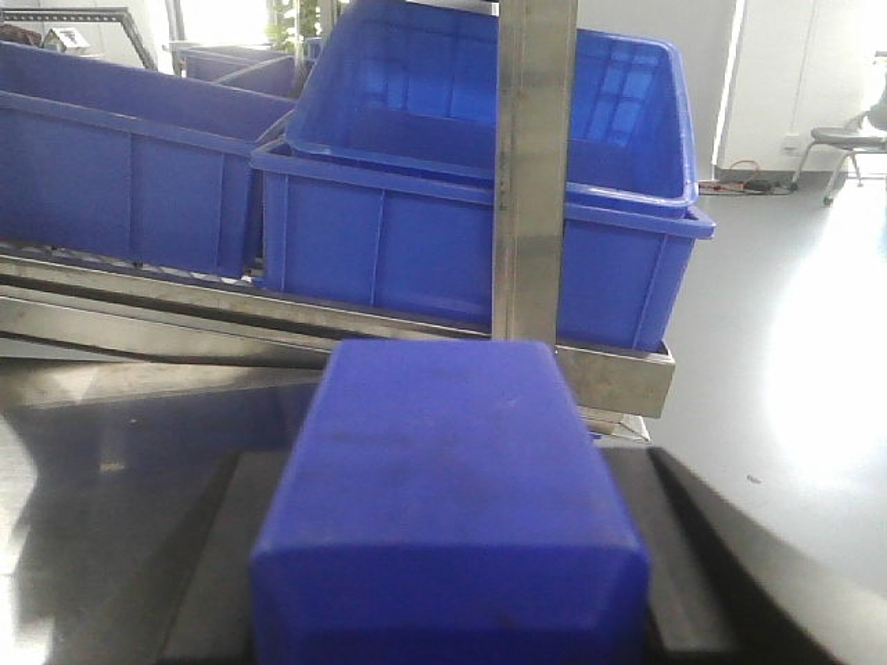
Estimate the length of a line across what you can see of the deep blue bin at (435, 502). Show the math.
Actual size ≈ 3.9 cm
Opposite edges: (273, 502), (621, 502)
Size in the image = 621 - 273 = 348 px
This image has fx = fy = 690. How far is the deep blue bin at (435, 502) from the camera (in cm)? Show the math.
Distance from the camera = focal length * actual size / size in the image = 690 * 3.9 / 348 = 7.7 cm
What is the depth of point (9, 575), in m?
0.43
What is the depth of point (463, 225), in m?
0.71
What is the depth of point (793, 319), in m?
2.78
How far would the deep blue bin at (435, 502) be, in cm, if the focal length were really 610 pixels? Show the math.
Distance from the camera = focal length * actual size / size in the image = 610 * 3.9 / 348 = 6.8 cm
